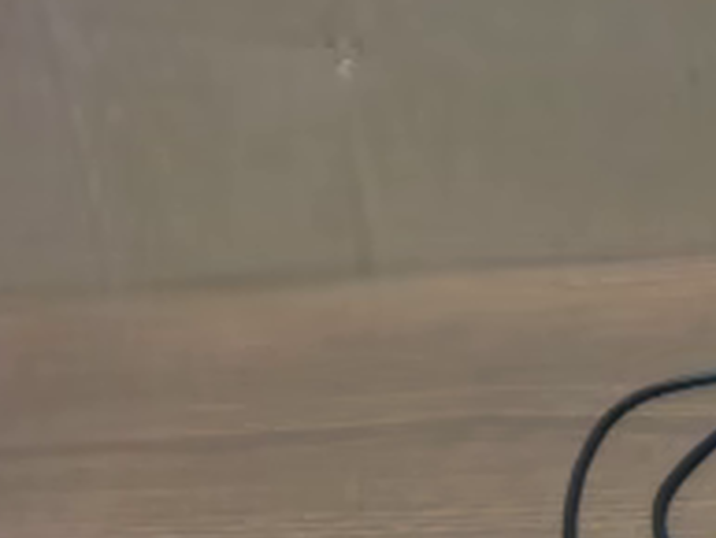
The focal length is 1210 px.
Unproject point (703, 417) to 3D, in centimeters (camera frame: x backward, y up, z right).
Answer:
(-46.8, -6.0, 13.8)

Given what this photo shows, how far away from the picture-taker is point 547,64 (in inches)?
23.66

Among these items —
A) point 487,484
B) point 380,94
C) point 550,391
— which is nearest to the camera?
point 487,484

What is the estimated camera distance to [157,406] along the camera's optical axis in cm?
56.9

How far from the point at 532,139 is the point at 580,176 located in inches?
1.24

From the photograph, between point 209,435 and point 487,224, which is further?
point 487,224

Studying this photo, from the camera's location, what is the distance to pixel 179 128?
2.184 feet

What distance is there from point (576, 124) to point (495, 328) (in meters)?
0.116

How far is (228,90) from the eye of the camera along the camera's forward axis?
65.0 cm

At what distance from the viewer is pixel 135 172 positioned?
68.2cm

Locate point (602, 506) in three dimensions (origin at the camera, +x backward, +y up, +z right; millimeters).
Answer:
(-429, -86, 89)

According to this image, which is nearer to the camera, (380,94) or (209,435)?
(209,435)

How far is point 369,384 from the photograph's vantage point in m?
0.550

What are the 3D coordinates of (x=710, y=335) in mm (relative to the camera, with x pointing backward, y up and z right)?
(-530, -30, 160)

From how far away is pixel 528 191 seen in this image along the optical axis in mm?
629

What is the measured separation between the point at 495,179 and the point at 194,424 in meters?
0.199

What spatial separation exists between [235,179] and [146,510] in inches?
9.02

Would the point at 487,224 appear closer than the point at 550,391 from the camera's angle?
No

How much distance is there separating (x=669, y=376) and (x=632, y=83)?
0.165 meters

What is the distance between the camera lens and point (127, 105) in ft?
2.189

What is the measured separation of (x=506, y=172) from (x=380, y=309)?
0.096 m

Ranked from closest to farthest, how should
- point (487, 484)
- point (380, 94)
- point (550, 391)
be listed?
point (487, 484) → point (550, 391) → point (380, 94)

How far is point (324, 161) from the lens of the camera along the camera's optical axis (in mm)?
652
